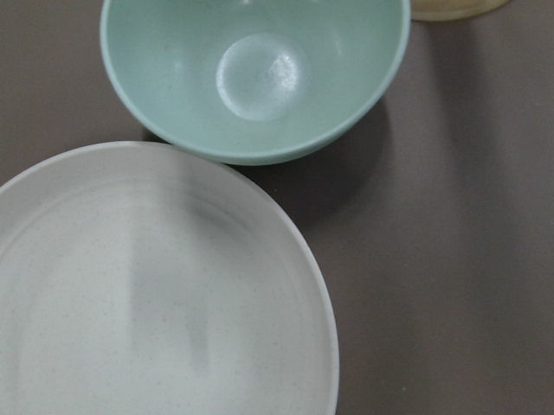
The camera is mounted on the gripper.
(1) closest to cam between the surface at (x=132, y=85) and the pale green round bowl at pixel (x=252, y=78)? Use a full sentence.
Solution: Looking at the surface at (x=132, y=85) and the pale green round bowl at pixel (x=252, y=78), the camera sits closer to the surface at (x=132, y=85).
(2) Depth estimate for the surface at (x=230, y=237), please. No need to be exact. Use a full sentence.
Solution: From where the picture was taken, the surface at (x=230, y=237) is about 21 centimetres away.
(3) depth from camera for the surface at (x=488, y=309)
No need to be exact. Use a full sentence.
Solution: The camera sees the surface at (x=488, y=309) at a depth of 19 centimetres.
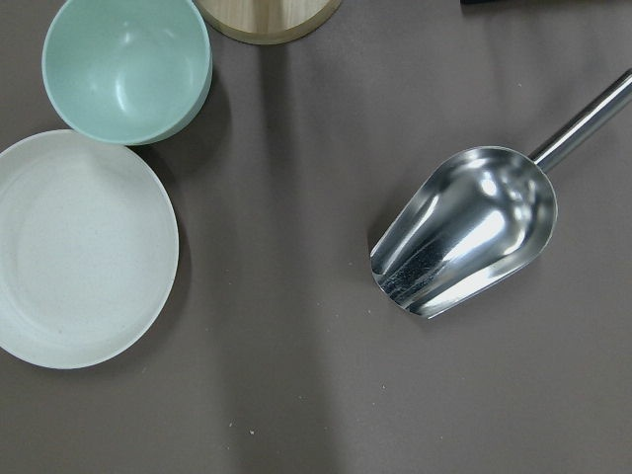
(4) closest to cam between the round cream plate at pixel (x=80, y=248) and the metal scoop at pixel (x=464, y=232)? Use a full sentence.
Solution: Looking at the round cream plate at pixel (x=80, y=248) and the metal scoop at pixel (x=464, y=232), the camera sits closer to the metal scoop.
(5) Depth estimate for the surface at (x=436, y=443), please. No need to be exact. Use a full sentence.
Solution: From where the picture was taken, the surface at (x=436, y=443) is about 37 centimetres away.
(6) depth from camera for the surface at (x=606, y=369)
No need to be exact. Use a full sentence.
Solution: The camera sees the surface at (x=606, y=369) at a depth of 36 centimetres.
